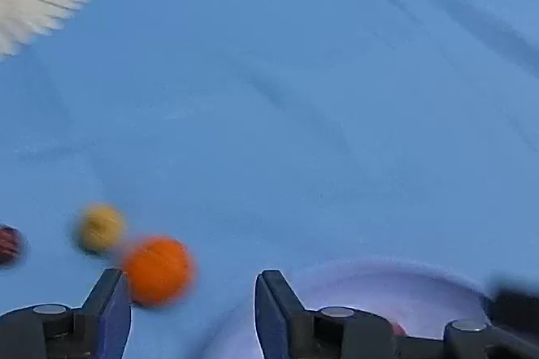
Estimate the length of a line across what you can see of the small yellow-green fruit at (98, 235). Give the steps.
Real size: about 2.7 cm
Endpoints: (93, 253), (109, 206)
Size in the image = sqrt((109 - 93)^2 + (253 - 206)^2) = 50 px
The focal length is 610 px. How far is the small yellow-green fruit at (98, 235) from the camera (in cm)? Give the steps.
Depth = focal length * real size / size in the image = 610 * 2.7 / 50 = 32.9 cm
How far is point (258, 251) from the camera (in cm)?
33.0
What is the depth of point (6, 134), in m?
0.377
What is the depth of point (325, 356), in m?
0.101
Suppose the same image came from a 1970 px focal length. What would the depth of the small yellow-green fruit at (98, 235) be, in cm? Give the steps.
Depth = focal length * real size / size in the image = 1970 * 2.7 / 50 = 106.4 cm
